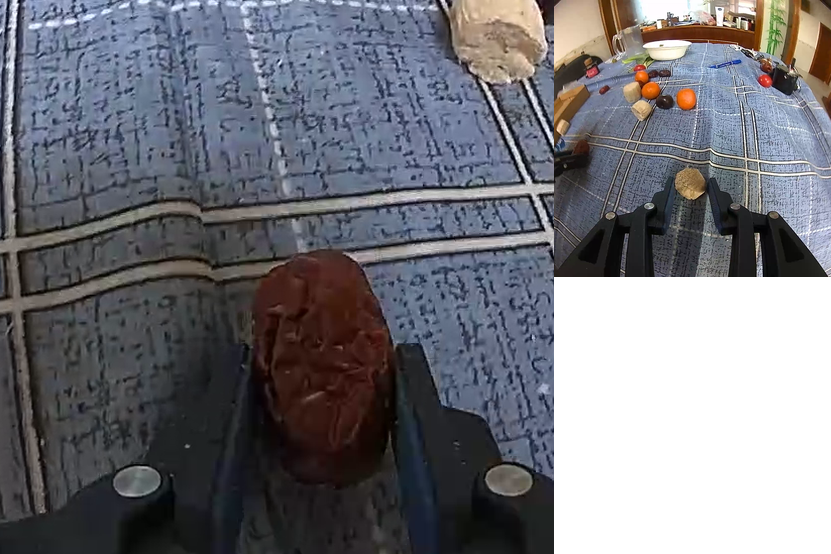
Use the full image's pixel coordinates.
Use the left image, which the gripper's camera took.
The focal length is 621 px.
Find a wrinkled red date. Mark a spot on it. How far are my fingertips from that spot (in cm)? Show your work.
Where the fingertips would meet: pixel (322, 360), depth ≈ 13.1 cm
Wrinkled red date: pixel (323, 362), depth ≈ 10.7 cm
Forward = object depth - fingertip depth = 10.7 - 13.1 = -2.4 cm
Right of the fingertips ≈ 0.0 cm
Down from the fingertips ≈ -0.6 cm
Straight-line distance = sqrt(forward^2 + right^2 + down^2) = sqrt((-2.4)^2 + 0.0^2 + (-0.6)^2) = 2.5 cm
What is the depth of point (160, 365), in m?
0.125
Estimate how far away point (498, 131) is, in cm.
17.8
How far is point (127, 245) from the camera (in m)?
0.137
